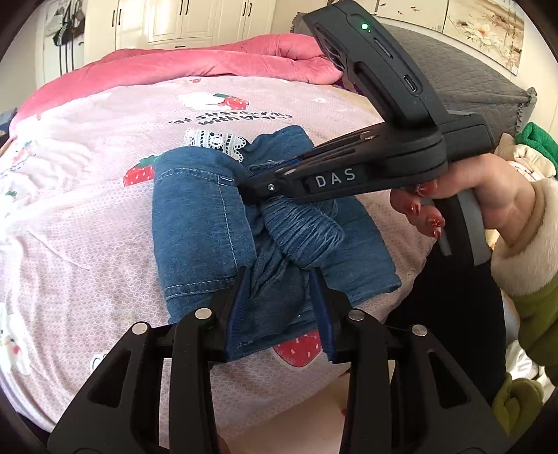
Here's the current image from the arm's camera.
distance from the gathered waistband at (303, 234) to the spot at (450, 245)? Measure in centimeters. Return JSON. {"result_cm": 11.4}
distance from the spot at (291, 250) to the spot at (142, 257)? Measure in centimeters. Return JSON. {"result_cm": 11.7}
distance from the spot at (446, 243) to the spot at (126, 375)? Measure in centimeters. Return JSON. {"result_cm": 19.4}
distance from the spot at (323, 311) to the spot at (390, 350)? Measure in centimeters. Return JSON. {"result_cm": 3.3}
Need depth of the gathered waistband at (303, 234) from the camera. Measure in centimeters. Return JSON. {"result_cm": 14.3}
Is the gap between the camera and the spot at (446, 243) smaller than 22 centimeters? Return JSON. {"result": true}
